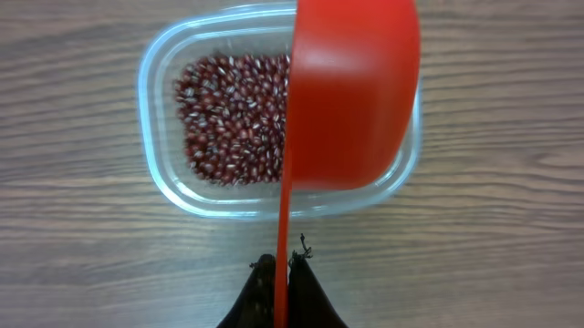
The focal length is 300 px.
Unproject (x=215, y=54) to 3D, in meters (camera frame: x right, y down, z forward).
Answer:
(-0.047, -0.069, 0.188)

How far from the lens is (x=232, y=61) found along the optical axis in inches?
7.62

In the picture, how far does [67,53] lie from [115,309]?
0.212 metres

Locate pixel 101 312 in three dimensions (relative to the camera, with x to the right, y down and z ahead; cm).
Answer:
(-16.1, 12.9, 25.1)

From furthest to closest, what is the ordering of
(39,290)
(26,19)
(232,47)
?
(39,290), (26,19), (232,47)

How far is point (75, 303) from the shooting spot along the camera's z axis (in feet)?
0.816

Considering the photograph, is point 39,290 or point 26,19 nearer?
point 26,19

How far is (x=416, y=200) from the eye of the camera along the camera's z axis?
25.1 cm

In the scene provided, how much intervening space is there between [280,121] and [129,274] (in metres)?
0.184

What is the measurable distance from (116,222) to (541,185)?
1.189ft

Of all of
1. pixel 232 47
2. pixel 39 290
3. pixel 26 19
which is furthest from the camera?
pixel 39 290

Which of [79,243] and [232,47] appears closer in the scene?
[232,47]

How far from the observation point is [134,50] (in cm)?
22.7

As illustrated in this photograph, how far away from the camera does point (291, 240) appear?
0.821 feet

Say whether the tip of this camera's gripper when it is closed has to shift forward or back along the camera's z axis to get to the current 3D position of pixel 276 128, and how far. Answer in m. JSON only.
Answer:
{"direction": "forward", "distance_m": 0.110}

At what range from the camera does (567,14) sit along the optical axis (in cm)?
23.8

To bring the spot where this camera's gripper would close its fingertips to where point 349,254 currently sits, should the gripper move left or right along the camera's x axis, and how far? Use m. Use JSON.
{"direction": "right", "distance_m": 0.052}

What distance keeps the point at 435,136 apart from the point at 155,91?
21.3 cm

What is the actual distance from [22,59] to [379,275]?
33.5 centimetres

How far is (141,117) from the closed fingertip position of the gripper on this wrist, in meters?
0.121

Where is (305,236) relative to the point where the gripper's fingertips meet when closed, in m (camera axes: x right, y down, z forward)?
(0.013, 0.028, 0.156)

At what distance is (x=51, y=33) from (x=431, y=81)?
0.298 metres

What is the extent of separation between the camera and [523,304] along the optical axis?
0.267 meters

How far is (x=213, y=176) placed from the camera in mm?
200

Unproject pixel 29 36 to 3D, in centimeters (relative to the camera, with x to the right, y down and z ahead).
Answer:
(-19.7, -9.5, 22.2)

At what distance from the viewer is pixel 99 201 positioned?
0.786 ft

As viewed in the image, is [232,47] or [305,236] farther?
[305,236]
